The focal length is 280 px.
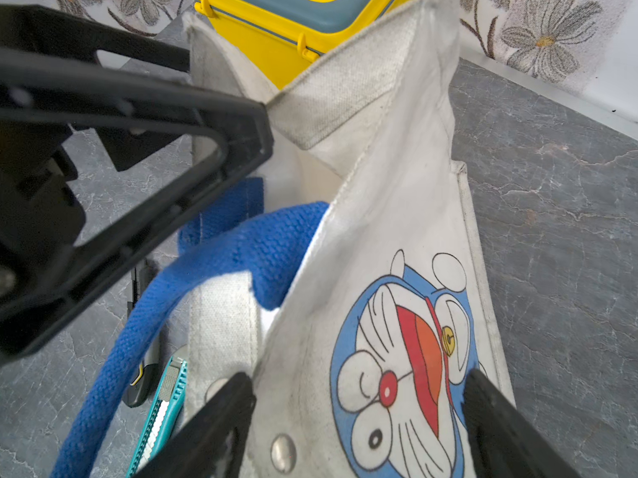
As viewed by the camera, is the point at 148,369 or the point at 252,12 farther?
the point at 148,369

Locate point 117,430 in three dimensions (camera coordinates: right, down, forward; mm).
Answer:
(-211, 189, 332)

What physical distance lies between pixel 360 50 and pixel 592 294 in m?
0.315

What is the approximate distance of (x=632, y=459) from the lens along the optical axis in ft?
0.697

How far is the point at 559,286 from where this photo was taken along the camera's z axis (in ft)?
0.852

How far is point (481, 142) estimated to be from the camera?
323 millimetres

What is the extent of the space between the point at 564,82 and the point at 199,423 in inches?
19.11

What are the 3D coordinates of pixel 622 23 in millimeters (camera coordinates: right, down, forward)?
(314, -209, 251)

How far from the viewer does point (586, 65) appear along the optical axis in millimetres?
297

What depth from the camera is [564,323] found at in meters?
0.250

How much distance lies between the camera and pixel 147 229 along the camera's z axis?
0.272 ft

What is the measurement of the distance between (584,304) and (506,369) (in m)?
0.099

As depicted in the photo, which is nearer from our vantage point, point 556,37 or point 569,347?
point 569,347

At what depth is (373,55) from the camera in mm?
106

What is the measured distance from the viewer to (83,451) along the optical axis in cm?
9.6

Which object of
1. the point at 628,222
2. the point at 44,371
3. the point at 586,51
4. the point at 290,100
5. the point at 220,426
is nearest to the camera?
the point at 220,426

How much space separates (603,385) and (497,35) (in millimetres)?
394

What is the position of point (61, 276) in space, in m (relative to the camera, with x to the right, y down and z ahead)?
(-0.063, 0.009, 0.078)

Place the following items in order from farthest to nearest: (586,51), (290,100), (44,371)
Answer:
(44,371), (586,51), (290,100)

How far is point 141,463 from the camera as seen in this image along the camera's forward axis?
1.013 ft

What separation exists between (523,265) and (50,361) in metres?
0.548

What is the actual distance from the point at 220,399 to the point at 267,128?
0.072m

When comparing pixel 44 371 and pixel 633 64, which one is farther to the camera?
pixel 44 371
